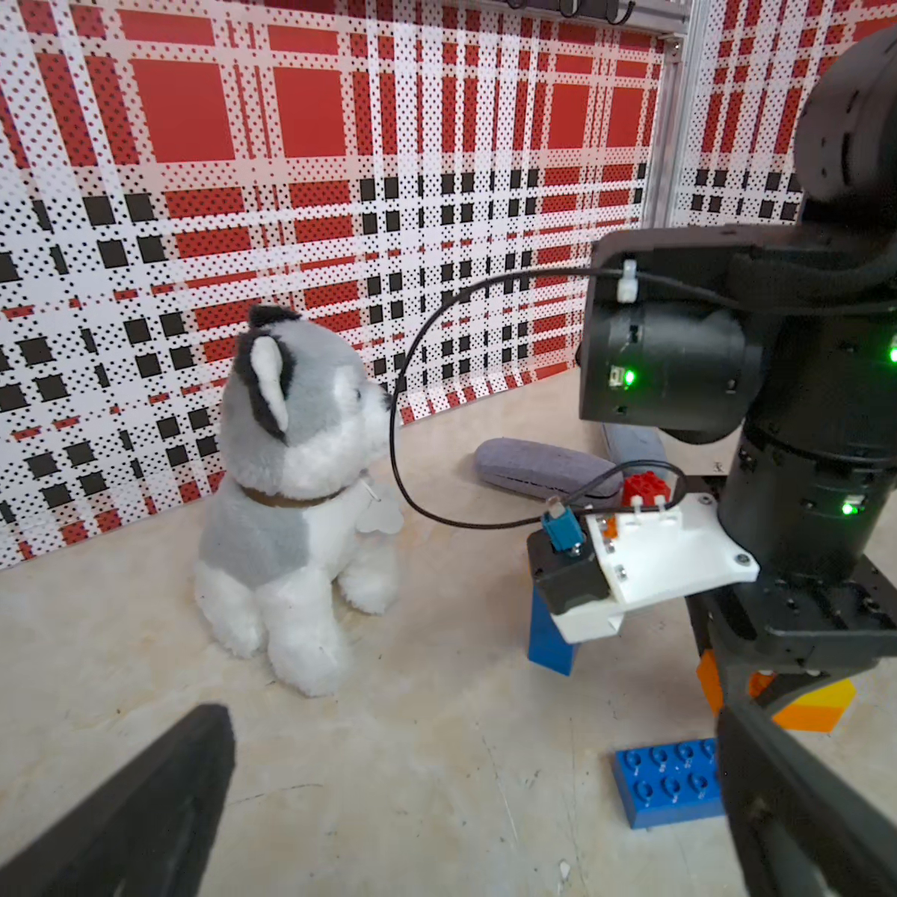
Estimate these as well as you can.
Printing this photo line by line beginning at the top, would the blue brick near [668, 786] start printing later than the stuffed dog?
[1] no [2] yes
2
A bar sliding in from the right side of the image would reach which one last, the stuffed dog or the blue brick near [668, 786]?
[1] the blue brick [2] the stuffed dog
2
Which arrow key, left or right, moves a cursor on this image from the blue brick near [668, 786] toward the stuffed dog?
[1] left [2] right
1
